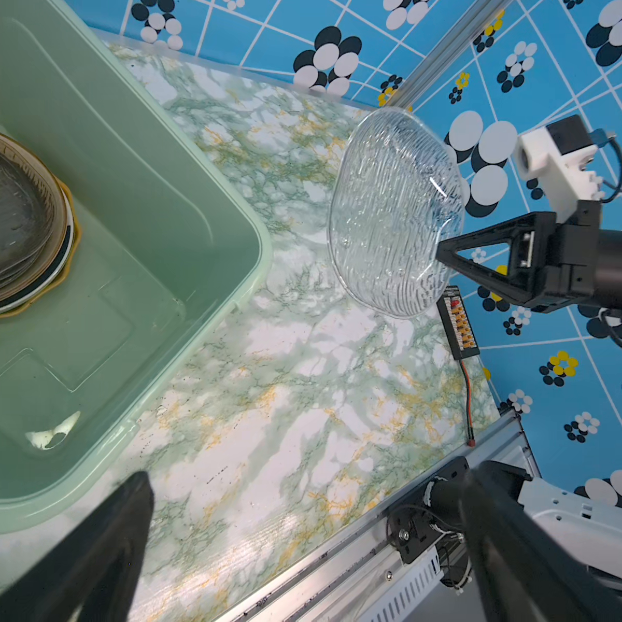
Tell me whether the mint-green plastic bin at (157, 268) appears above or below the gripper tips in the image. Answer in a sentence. In the image, the mint-green plastic bin at (157, 268) is above the gripper tips.
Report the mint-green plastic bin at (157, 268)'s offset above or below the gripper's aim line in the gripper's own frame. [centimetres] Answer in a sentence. For the arm to point straight at the mint-green plastic bin at (157, 268), its up/down shift in the gripper's own frame is 7.6 centimeters down.
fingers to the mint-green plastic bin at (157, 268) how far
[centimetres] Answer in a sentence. Distance from the claw tips to the mint-green plastic bin at (157, 268) is estimated at 37.3 centimeters.
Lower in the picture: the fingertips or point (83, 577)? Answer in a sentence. In the picture, point (83, 577) appears lower than the fingertips.
